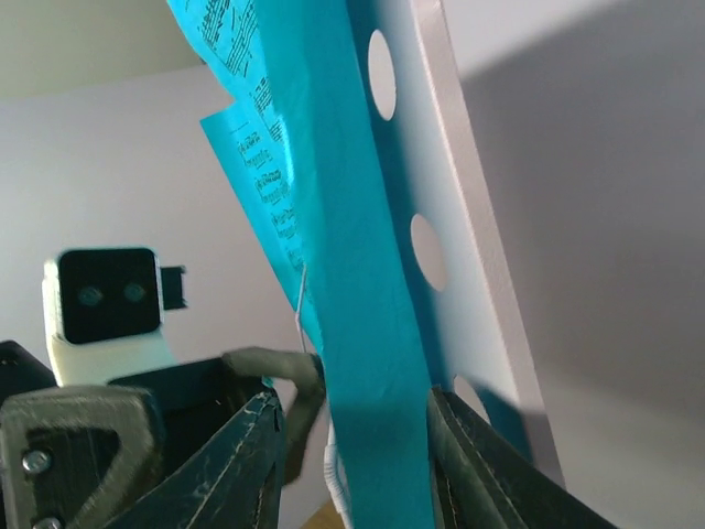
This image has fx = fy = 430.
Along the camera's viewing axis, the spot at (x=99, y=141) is 74.9cm out.
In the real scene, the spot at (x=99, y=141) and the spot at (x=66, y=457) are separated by 75.6cm, point to point.
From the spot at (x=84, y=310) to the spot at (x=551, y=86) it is 46.4cm.
